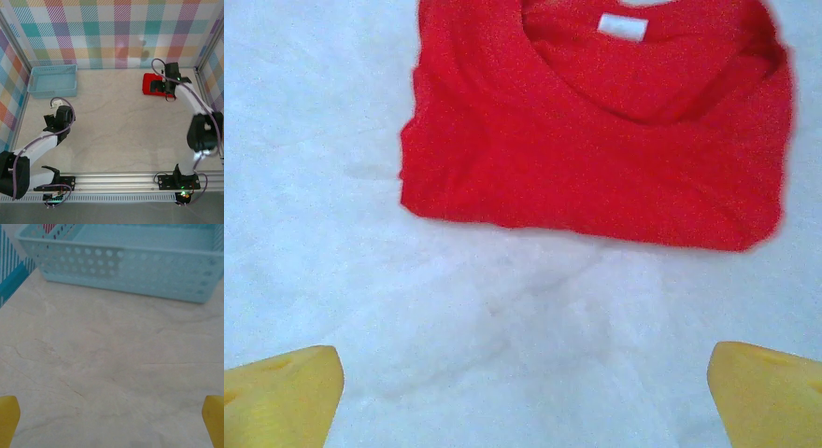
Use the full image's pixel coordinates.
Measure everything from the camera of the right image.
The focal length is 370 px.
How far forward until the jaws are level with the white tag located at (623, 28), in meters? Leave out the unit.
0.204

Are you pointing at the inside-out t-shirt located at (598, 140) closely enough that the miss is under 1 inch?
No

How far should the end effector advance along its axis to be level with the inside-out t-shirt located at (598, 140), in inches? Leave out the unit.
5.8

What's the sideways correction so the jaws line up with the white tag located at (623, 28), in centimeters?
6.6 to the right

